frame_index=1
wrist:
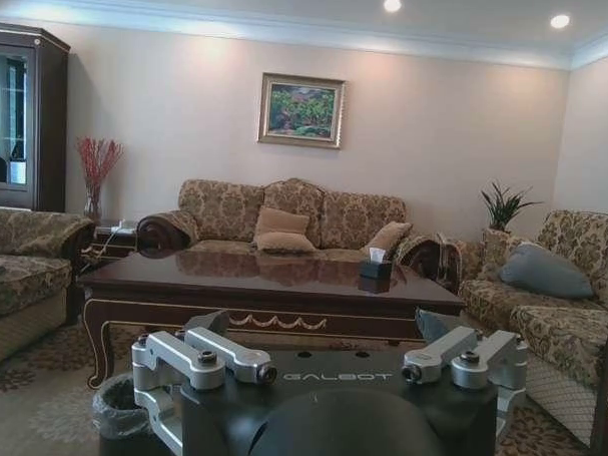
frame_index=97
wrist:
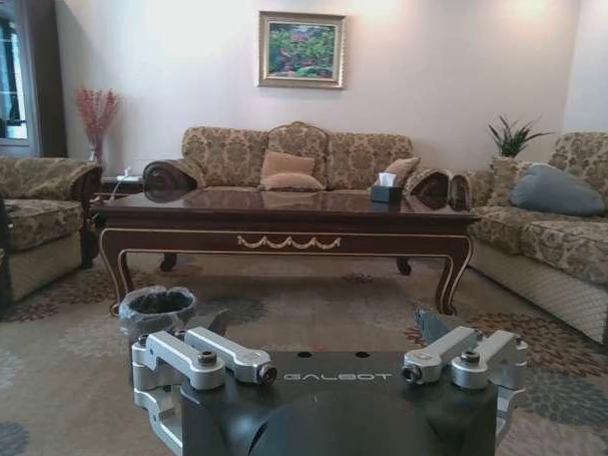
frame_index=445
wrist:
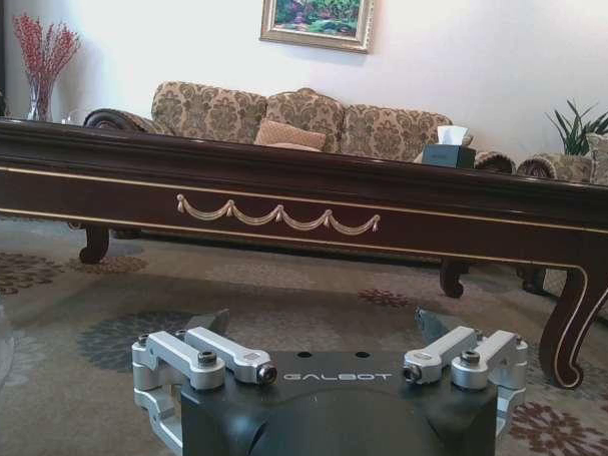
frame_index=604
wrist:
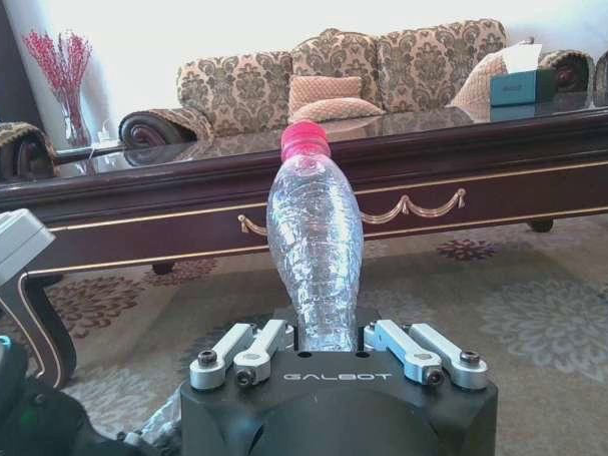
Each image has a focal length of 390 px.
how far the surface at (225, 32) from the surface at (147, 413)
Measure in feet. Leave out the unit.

8.4

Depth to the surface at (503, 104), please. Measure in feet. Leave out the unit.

3.5

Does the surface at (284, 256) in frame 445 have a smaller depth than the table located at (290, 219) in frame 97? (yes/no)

No

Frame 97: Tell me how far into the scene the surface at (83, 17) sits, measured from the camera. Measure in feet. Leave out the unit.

11.6

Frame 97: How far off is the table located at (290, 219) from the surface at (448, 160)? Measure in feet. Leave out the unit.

8.8

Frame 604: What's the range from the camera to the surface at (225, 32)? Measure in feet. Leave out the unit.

8.8

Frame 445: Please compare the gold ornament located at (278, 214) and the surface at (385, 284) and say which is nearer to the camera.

gold ornament located at (278, 214)

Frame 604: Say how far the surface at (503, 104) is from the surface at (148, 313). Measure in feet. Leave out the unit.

4.1

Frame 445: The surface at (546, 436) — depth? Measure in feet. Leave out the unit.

2.6

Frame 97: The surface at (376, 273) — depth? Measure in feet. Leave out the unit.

8.5

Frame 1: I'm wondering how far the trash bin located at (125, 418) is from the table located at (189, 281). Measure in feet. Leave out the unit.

2.3

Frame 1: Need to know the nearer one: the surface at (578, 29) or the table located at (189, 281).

table located at (189, 281)

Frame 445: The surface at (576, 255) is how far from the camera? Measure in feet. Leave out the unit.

3.1

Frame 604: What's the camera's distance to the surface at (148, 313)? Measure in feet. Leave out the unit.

4.3

